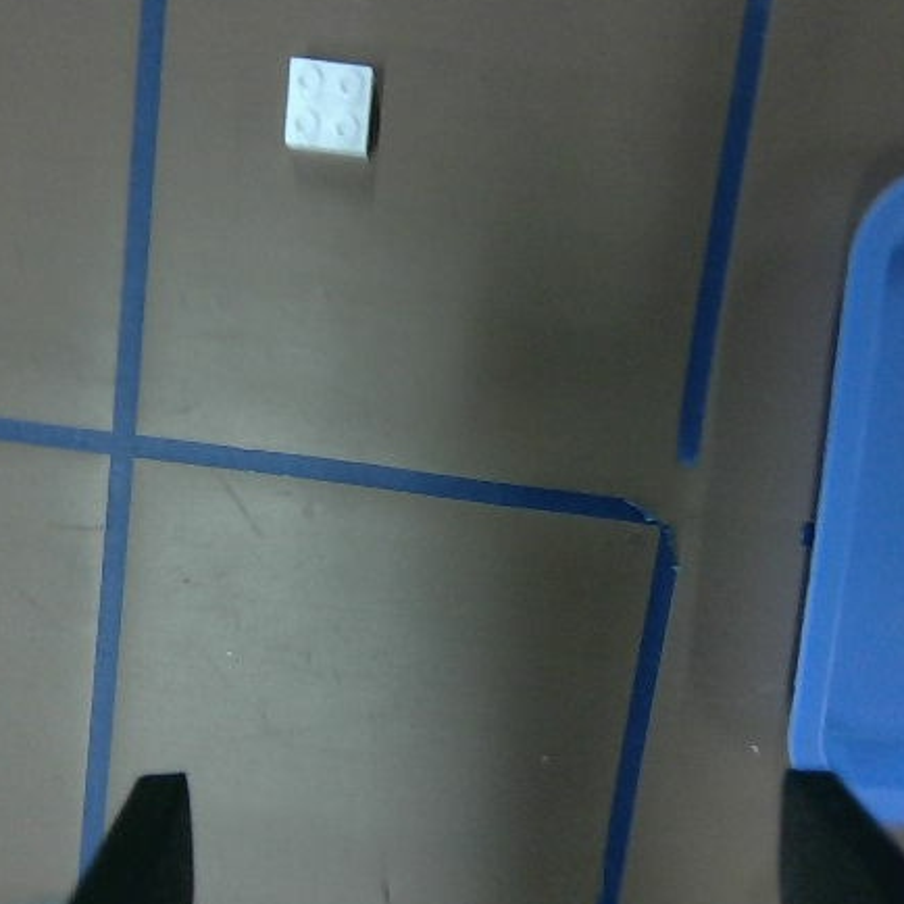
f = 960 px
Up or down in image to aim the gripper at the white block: up
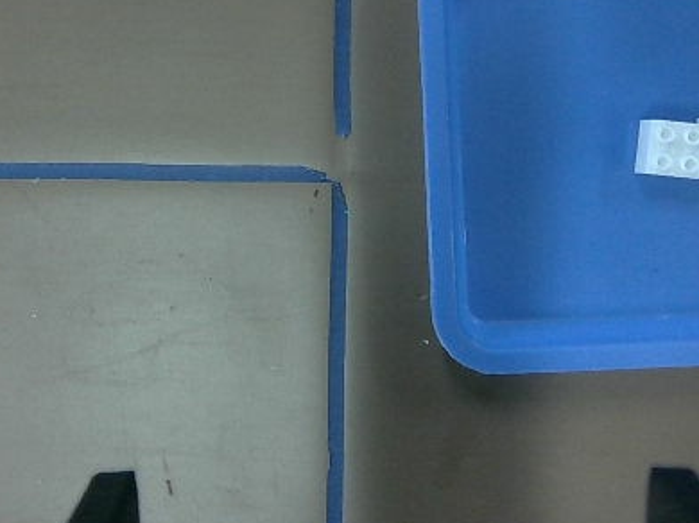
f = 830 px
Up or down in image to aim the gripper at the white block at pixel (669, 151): up
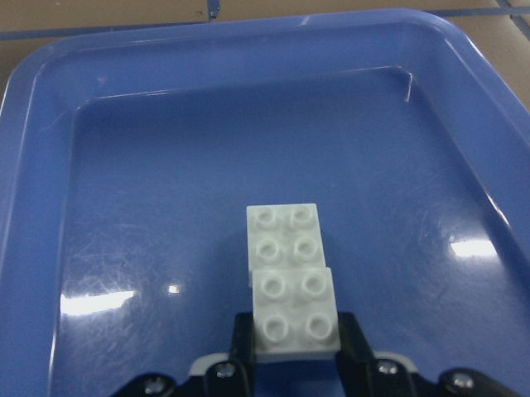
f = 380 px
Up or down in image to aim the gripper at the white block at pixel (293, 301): up
